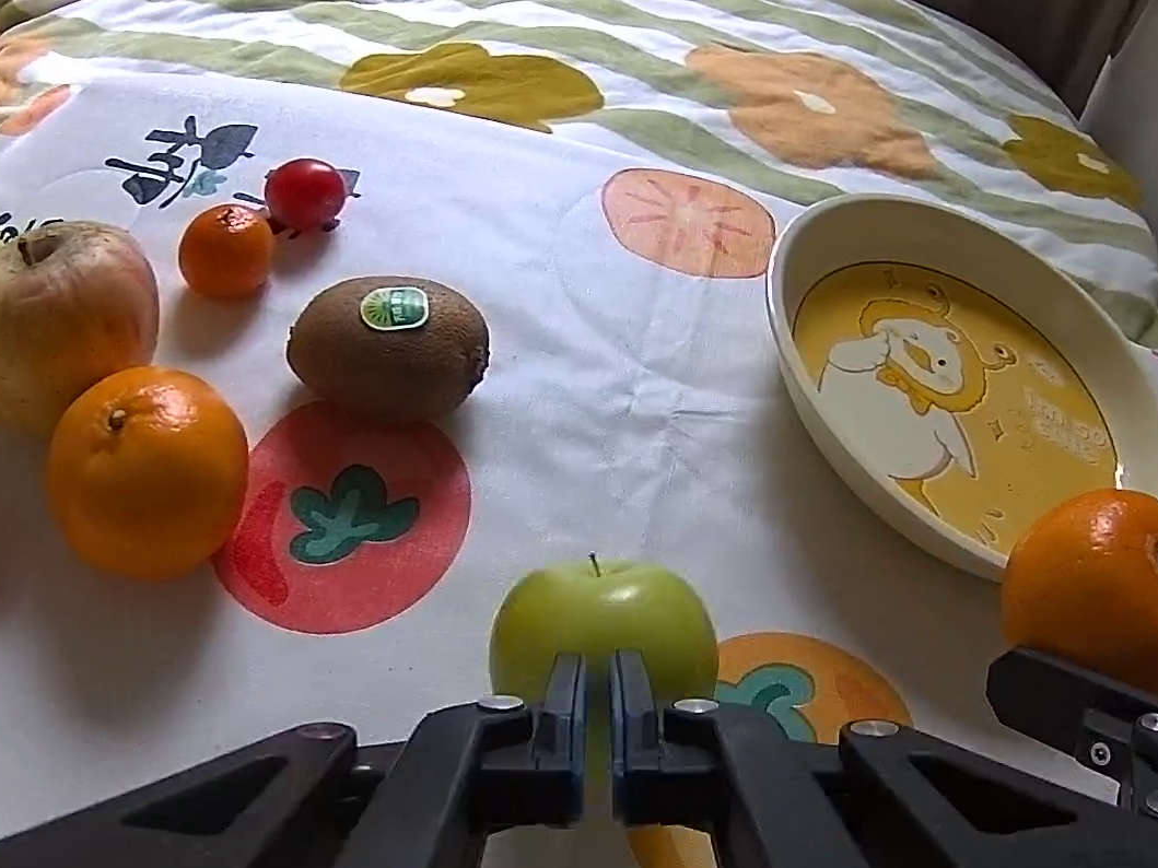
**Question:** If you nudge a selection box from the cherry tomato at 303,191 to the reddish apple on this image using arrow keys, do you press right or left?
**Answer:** Left.

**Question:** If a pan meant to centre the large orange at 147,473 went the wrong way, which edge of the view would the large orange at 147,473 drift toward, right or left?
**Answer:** Left.

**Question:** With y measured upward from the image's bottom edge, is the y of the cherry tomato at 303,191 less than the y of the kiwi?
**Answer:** No.

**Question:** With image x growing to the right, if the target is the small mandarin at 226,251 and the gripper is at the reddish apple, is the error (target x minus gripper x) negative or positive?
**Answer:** Positive.

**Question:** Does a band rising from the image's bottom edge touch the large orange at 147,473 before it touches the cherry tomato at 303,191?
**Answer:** Yes.

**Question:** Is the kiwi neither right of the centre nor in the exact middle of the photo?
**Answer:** Yes.

